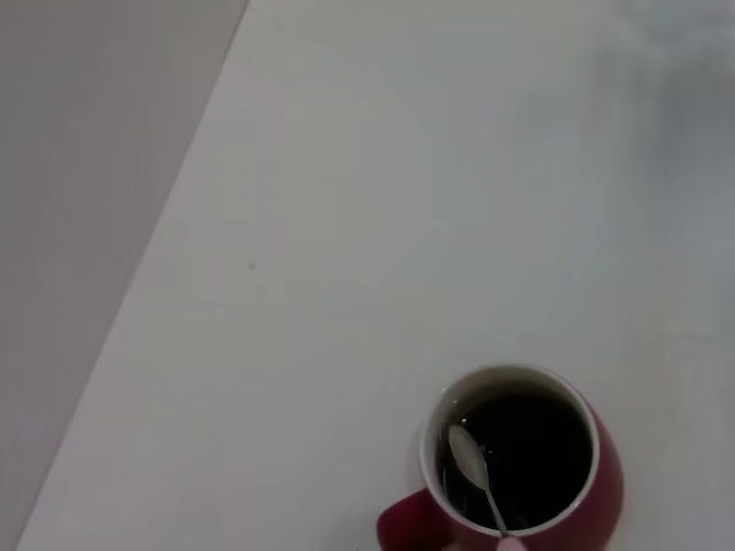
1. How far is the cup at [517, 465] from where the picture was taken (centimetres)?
39.0
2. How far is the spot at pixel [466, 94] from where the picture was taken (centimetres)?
56.2
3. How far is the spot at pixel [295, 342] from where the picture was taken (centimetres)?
50.5
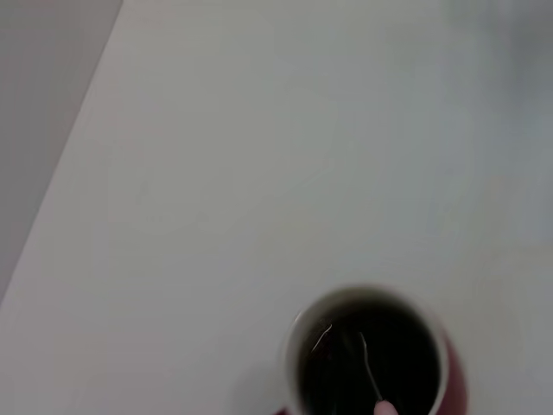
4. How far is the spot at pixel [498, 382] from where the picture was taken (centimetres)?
31.9
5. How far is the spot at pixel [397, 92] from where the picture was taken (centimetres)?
43.7
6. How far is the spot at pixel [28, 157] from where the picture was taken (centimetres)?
50.5
